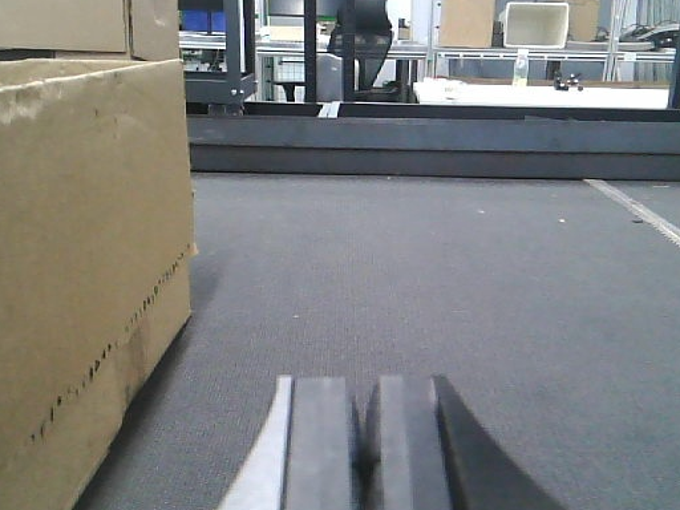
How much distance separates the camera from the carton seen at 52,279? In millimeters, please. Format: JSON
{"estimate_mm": 288}
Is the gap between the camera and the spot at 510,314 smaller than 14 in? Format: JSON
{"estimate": false}
